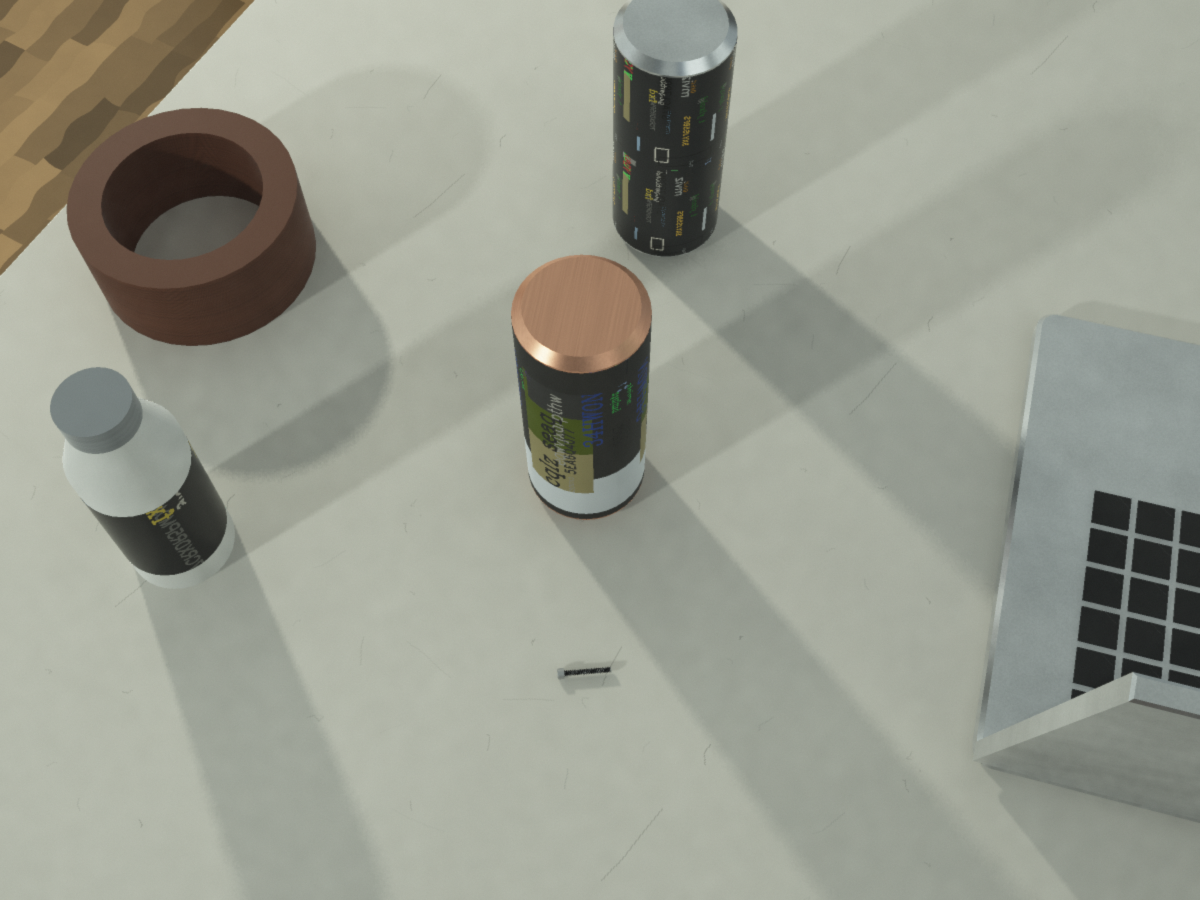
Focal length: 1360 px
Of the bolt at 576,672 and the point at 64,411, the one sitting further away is the bolt at 576,672.
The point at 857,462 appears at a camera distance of 24.8 inches.
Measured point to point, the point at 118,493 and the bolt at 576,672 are 7.8 inches apart.
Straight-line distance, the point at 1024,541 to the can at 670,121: 9.4 inches.
